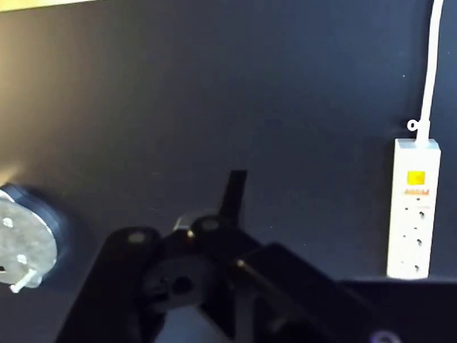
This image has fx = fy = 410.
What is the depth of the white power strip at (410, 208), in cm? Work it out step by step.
Physical size ≈ 5.3 cm
Opposite edges: (391, 207), (434, 210)
Size in pixels = sqrt((434 - 391)^2 + (210 - 207)^2) = 43 px
Distance from the camera = focal length * physical size / size in pixels = 410 * 5.3 / 43 = 50.5 cm
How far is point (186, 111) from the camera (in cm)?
56.5
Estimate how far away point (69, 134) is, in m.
0.61
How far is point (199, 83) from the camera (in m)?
0.55
